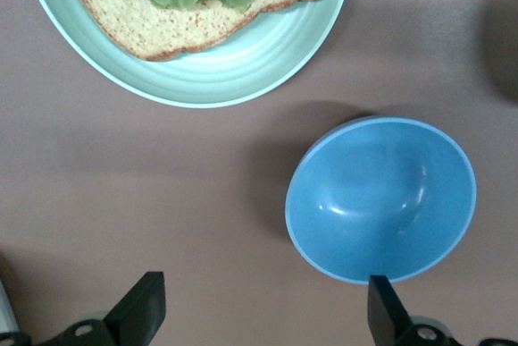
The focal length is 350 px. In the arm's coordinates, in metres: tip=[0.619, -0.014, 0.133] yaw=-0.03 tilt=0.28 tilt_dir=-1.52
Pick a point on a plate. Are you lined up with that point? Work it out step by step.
Plate: at (264, 54)
Spot straight below the gripper: (271, 175)
Offset right in the picture: about -0.001 m
Offset up in the picture: about 0.099 m
Picture right, in the arm's axes = (cos(yaw), sin(yaw)) = (cos(-0.03), sin(-0.03)) = (1.000, -0.030)
Picture up, in the arm's axes = (-sin(yaw), cos(yaw)) = (0.030, 1.000)
Move = offset right * picture right + offset up * picture up = -0.001 * (1.000, -0.030) + 0.099 * (0.030, 1.000) = (0.002, 0.099) m
New position = tip + move = (0.619, -0.014) + (0.002, 0.099) = (0.621, 0.085) m
Distance to move = sqrt(0.002^2 + 0.099^2) = 0.099 m
Lined up (within 0.02 m)? 0.099 >= 0.02, so no
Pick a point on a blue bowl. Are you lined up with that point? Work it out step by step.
Blue bowl: at (381, 196)
Spot straight below the gripper: (271, 175)
Offset right in the picture: about 0.094 m
Offset up in the picture: about -0.018 m
Picture right, in the arm's axes = (cos(yaw), sin(yaw)) = (cos(-0.03), sin(-0.03)) = (1.000, -0.030)
Picture up, in the arm's axes = (-sin(yaw), cos(yaw)) = (0.030, 1.000)
Move = offset right * picture right + offset up * picture up = 0.094 * (1.000, -0.030) + (-0.018) * (0.030, 1.000) = (0.093, -0.021) m
New position = tip + move = (0.619, -0.014) + (0.093, -0.021) = (0.712, -0.035) m
Distance to move = sqrt(0.093^2 + (-0.021)^2) = 0.095 m
Lined up (within 0.02 m)? 0.095 >= 0.02, so no
